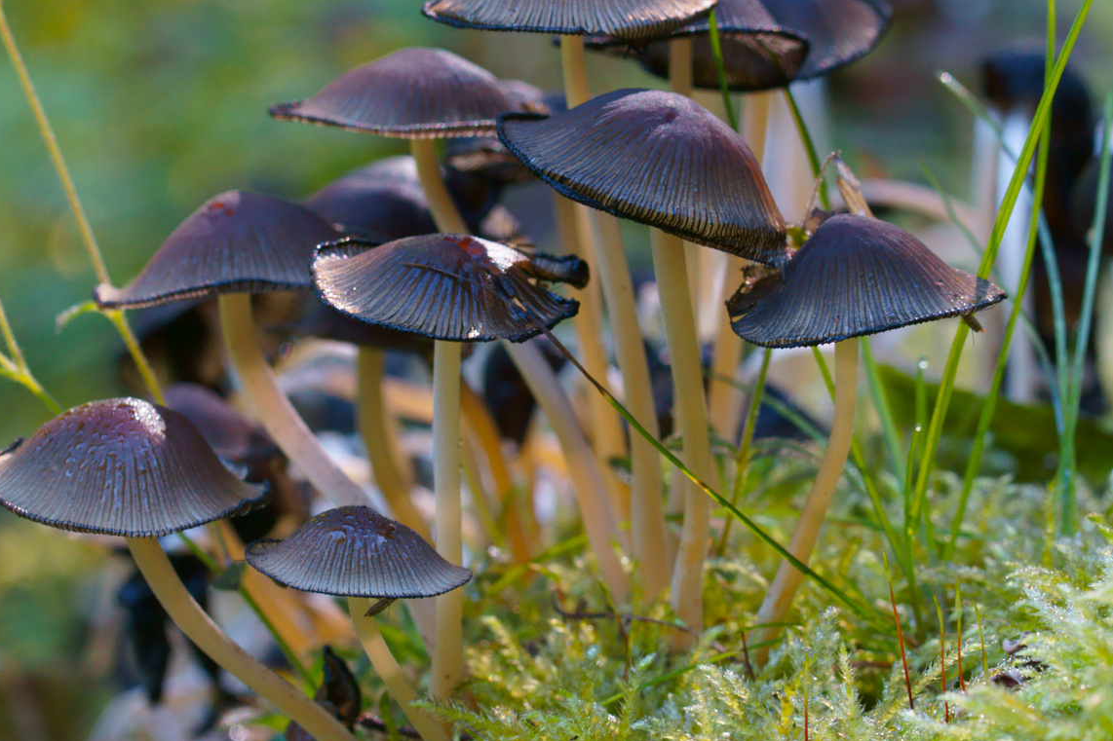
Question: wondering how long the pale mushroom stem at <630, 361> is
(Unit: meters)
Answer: 0.076 meters

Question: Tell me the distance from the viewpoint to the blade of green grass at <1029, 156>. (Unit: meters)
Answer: 0.141 meters

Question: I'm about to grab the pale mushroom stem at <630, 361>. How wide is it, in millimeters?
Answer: 3 millimeters

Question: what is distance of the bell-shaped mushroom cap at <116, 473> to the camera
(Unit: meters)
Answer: 0.134 meters

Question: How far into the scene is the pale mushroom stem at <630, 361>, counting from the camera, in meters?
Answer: 0.165 meters

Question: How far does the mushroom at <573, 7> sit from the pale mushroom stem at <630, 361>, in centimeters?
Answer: 4.8 centimeters

